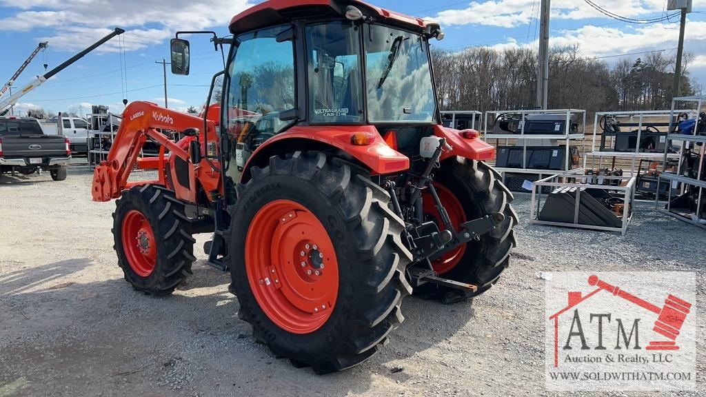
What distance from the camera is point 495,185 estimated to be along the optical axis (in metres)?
4.31

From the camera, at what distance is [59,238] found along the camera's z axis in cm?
732

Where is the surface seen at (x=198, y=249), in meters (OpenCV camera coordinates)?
(-2.19, 0.72, 6.78)

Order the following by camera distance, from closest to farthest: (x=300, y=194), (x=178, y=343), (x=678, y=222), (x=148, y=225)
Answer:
(x=300, y=194), (x=178, y=343), (x=148, y=225), (x=678, y=222)

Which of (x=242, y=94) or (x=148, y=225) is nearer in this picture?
(x=242, y=94)

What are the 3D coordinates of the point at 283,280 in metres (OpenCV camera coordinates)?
(-0.54, 0.63, 3.70)

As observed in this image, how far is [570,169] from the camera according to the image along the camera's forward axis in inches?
454

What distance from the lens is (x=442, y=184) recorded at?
444cm

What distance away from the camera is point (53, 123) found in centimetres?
2469

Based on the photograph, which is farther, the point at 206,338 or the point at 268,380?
the point at 206,338

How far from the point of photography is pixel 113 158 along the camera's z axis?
19.0ft

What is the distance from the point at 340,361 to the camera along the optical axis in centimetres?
310

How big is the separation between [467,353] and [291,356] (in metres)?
1.31

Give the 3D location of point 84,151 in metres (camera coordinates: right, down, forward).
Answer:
(-12.75, -2.24, 22.78)

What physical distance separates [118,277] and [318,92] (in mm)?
3574

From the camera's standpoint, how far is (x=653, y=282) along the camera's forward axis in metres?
5.13

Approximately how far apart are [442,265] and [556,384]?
159 centimetres

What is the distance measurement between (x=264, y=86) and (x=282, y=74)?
0.26 metres

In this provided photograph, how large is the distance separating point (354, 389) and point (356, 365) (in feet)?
0.86

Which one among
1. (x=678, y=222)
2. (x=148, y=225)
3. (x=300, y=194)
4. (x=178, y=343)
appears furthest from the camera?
(x=678, y=222)

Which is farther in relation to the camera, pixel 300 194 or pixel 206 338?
pixel 206 338

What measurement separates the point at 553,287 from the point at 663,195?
291 inches

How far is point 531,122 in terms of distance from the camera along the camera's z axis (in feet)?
38.8
